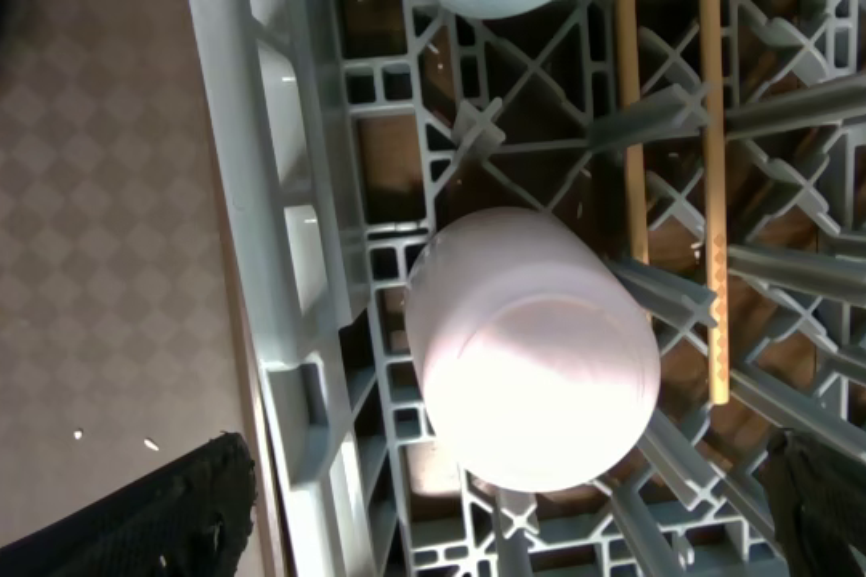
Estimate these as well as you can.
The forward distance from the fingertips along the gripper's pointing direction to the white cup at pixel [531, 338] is 0.030 metres.
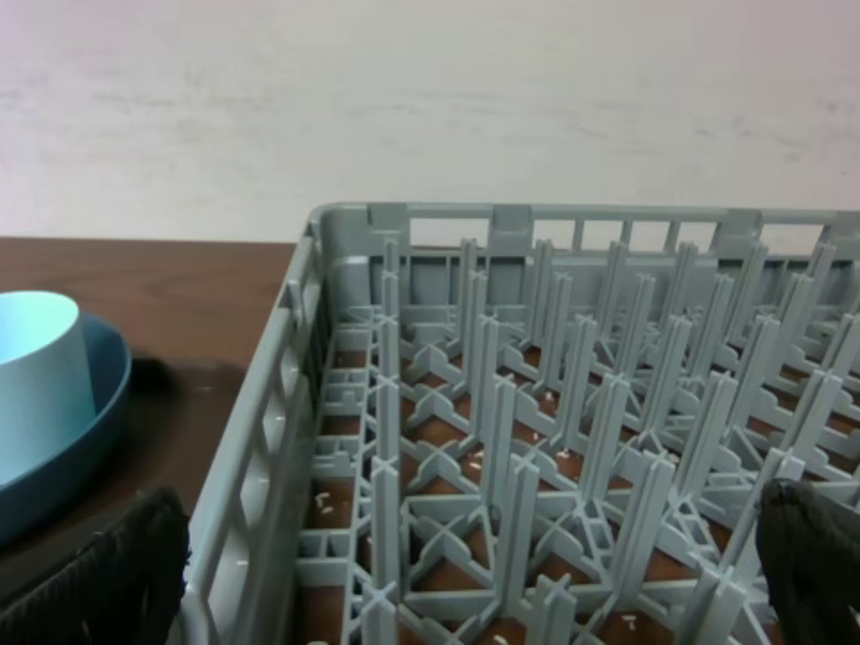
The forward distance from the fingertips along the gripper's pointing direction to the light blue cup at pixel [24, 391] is 0.160 metres.
